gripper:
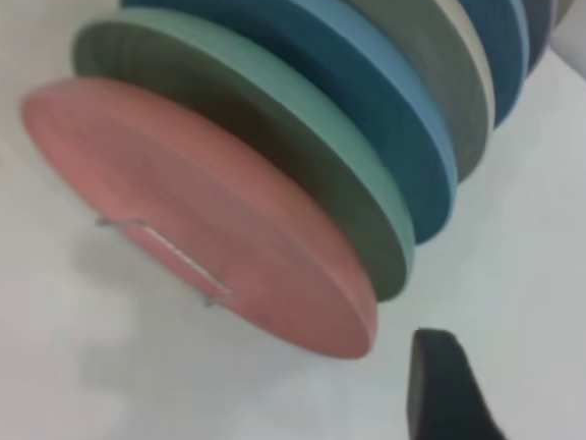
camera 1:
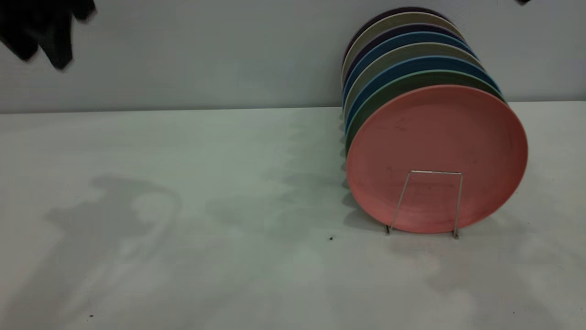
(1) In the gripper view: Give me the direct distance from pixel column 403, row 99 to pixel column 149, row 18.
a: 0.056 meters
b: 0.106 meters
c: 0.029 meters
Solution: b
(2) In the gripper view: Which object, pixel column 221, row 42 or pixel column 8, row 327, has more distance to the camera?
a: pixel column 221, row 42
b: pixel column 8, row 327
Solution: b
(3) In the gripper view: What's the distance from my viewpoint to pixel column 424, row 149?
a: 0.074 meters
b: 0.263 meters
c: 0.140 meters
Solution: b
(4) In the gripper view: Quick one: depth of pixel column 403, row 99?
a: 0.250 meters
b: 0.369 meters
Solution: a
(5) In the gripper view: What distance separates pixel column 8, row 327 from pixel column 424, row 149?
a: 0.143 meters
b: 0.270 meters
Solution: b
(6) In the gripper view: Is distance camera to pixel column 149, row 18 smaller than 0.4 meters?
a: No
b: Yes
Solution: b
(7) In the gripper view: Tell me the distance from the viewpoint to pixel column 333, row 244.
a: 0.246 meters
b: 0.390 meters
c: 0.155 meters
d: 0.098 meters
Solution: a
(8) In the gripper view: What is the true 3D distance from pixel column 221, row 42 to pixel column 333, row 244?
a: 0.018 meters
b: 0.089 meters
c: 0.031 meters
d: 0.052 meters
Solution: b
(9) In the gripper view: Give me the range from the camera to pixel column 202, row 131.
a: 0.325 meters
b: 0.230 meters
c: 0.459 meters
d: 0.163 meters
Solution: b
